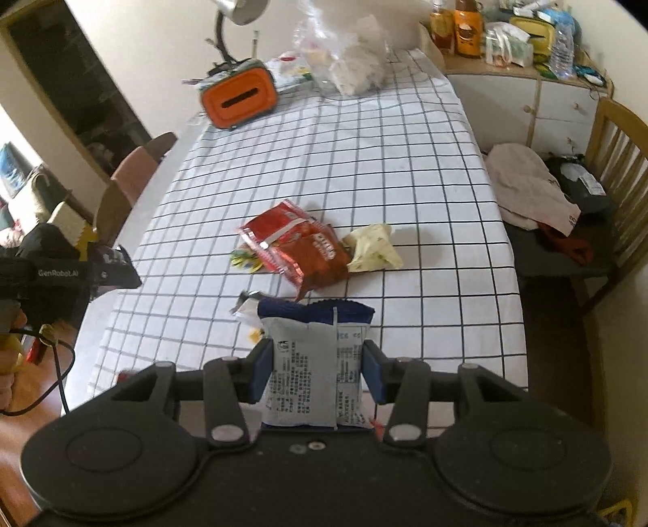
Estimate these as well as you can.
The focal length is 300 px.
Pixel (199, 300) — depth? Tell me briefly.
=> 44.2 cm.
Pixel (437, 157) is how far from the camera? Tell me briefly.
=> Roughly 46.7 cm.
depth of pixel (220, 437)
Tell me briefly.
=> Its depth is about 5.4 cm.
How much deeper does pixel (415, 50) sit in the image than pixel (316, 420)? Tell me briefly.
=> My estimate is 63.4 cm.
I'd like the distance from the camera to pixel (253, 273). Tell me briefly.
=> It's roughly 44.0 cm from the lens.
distance pixel (220, 437) and pixel (316, 420)
Tell me briefly.
=> Somewhere around 7.4 cm.
Estimate how far from the lens pixel (457, 146) is. Tell me briefly.
=> 46.9 cm or so.
